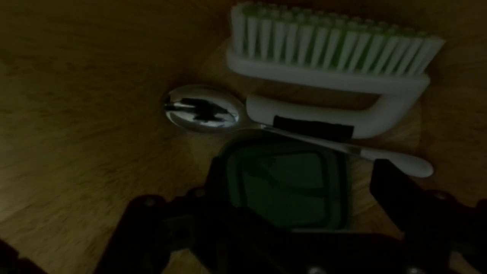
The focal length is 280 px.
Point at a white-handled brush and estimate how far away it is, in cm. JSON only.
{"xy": [298, 46], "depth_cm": 14.1}
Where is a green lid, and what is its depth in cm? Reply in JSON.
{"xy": [286, 180], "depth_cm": 19.4}
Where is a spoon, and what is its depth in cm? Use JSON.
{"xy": [203, 109], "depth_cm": 18.0}
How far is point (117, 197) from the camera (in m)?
0.168
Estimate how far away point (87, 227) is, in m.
0.154
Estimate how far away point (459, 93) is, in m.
0.144
